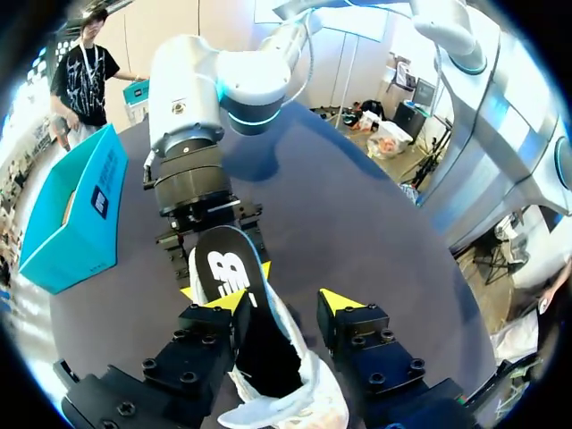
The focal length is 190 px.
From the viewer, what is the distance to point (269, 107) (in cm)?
24.8

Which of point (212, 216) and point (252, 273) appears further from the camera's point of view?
point (212, 216)

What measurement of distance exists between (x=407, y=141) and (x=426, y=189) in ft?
5.349

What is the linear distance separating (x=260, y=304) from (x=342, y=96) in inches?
110.32

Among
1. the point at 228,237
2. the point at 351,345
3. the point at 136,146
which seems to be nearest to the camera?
the point at 351,345

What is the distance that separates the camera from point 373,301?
0.836 ft

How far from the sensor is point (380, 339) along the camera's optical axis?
6.3 centimetres

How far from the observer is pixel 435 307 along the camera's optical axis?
0.242 m

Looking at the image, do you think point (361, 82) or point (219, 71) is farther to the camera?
point (361, 82)

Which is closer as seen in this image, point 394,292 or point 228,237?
point 228,237

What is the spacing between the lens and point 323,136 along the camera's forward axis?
502 mm

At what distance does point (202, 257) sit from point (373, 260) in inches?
10.60

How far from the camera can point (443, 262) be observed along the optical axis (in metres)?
0.297

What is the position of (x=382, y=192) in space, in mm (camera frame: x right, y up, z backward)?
(225, 61, -392)

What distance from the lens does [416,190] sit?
98.4 centimetres

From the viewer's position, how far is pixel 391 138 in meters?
1.731

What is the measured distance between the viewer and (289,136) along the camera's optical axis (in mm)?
484

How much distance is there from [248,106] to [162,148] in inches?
5.24

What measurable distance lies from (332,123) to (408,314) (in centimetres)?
243.5

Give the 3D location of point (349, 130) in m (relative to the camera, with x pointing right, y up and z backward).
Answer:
(0.826, 1.113, -2.108)

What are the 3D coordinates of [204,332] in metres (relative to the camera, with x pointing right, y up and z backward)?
(-0.037, -0.053, -0.071)

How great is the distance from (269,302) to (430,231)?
1.309 feet

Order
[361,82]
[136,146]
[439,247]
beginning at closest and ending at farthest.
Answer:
[439,247]
[136,146]
[361,82]
